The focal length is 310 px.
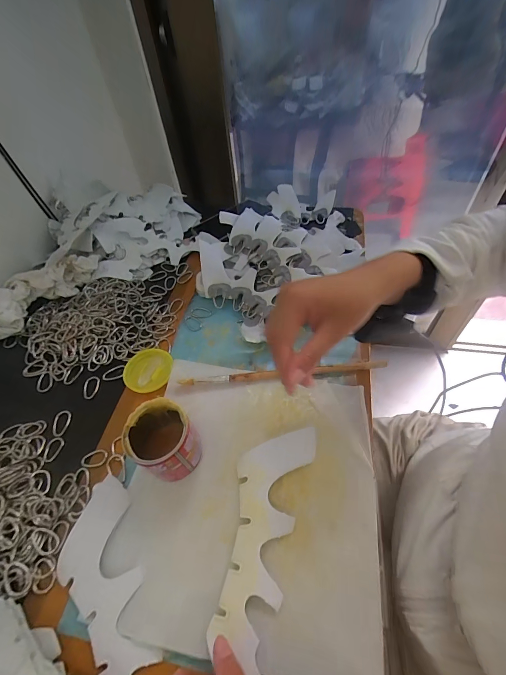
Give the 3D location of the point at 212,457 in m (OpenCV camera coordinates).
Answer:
(-0.046, 0.135, 0.353)

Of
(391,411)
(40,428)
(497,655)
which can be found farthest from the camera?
(391,411)

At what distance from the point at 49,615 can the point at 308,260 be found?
49.0cm

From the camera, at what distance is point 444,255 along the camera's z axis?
0.976 feet

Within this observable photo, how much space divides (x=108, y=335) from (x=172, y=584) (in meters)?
0.328

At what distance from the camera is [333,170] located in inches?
45.50

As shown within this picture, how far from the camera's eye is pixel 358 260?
1.640 feet

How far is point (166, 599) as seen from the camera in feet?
0.906

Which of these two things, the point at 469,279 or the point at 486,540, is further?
the point at 469,279

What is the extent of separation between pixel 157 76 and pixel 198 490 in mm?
842

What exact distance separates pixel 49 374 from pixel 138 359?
127 millimetres

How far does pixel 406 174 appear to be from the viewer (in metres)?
1.191

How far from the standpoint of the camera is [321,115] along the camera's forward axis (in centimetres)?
107.5

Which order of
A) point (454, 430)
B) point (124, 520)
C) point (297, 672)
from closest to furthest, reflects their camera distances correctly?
1. point (297, 672)
2. point (124, 520)
3. point (454, 430)

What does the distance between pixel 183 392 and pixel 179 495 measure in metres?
0.120

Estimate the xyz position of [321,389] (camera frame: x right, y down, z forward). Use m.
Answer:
(0.086, 0.065, 0.394)

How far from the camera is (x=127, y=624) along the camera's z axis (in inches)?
10.58

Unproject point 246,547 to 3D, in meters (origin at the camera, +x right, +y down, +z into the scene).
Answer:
(-0.006, 0.197, 0.294)

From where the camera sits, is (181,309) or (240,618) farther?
(181,309)

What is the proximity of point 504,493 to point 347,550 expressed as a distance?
14.6 cm

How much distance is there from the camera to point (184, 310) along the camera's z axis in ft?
1.652

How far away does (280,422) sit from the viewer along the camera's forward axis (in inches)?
14.51

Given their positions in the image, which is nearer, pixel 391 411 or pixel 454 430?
pixel 454 430
